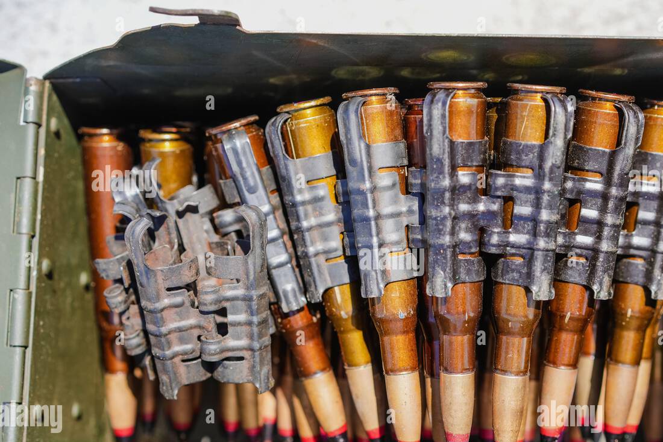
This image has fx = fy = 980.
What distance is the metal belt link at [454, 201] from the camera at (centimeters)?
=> The metal belt link at [454, 201] sits about 36.4 centimeters away.
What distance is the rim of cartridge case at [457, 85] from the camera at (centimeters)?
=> The rim of cartridge case at [457, 85] sits about 35.9 centimeters away.
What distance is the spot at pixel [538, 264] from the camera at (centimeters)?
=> The spot at pixel [538, 264] sits about 36.8 centimeters away.
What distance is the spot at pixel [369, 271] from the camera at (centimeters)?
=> The spot at pixel [369, 271] sits about 37.2 centimeters away.
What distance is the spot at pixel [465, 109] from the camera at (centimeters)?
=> The spot at pixel [465, 109] sits about 36.0 centimeters away.
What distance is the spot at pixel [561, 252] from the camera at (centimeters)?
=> The spot at pixel [561, 252] sits about 38.1 centimeters away.
